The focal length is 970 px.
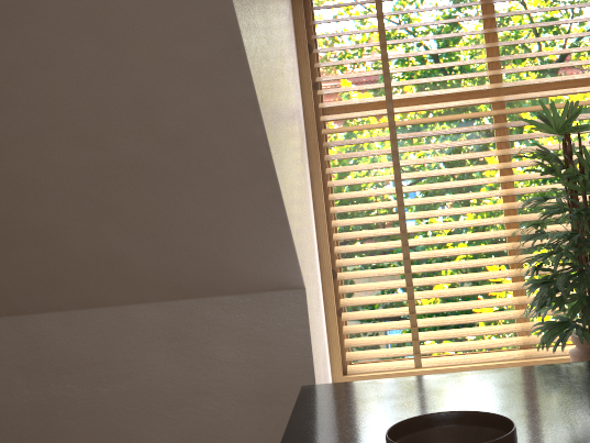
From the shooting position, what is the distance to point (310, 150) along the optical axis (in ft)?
11.9

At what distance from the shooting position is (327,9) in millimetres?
3648

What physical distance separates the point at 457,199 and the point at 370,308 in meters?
0.54

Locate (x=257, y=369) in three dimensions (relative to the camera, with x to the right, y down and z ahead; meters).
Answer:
(-0.12, 0.46, 3.08)

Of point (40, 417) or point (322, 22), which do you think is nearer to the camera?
point (40, 417)

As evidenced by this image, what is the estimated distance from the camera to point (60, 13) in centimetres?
212

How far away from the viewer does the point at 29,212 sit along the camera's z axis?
8.87 feet

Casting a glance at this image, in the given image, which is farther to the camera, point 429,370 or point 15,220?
point 429,370

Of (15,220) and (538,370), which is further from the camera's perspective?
(15,220)

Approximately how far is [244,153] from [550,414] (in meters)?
1.01

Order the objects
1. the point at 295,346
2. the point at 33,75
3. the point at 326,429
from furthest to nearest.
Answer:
the point at 295,346 > the point at 33,75 > the point at 326,429

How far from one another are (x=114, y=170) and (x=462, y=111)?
156 centimetres

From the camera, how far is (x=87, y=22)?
2139 mm

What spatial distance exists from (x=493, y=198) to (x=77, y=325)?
5.17ft

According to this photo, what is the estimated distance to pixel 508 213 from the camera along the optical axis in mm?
3629

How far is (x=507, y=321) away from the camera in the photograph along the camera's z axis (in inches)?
144

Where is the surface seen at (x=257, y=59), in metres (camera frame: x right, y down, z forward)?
(-0.09, -0.41, 2.42)

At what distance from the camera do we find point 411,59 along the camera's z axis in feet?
11.9

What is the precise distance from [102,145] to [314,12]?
1.43 metres

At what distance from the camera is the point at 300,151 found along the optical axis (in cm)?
334

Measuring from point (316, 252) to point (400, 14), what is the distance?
3.10 ft

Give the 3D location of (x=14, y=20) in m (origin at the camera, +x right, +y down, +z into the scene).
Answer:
(-0.62, -0.44, 2.13)

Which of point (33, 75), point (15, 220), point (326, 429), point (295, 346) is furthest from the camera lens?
point (295, 346)
